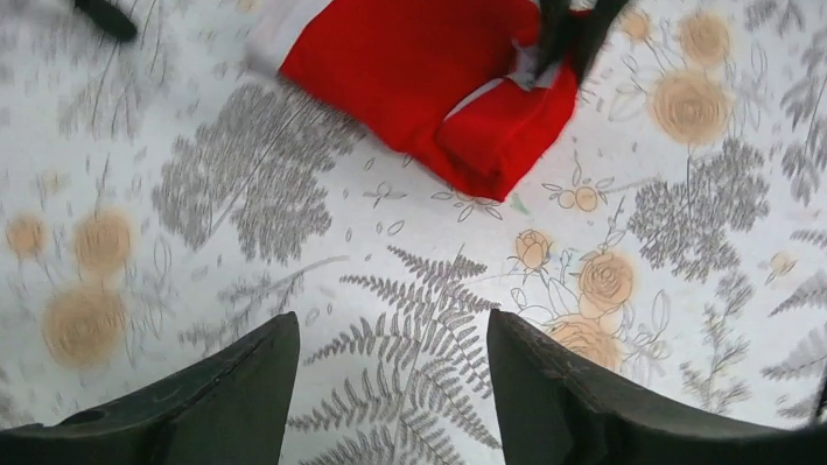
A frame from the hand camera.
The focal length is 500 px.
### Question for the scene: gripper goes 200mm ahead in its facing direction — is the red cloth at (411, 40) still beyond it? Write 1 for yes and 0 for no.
0

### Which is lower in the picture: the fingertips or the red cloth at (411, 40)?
the fingertips

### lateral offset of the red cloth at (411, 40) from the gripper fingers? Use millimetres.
9 right

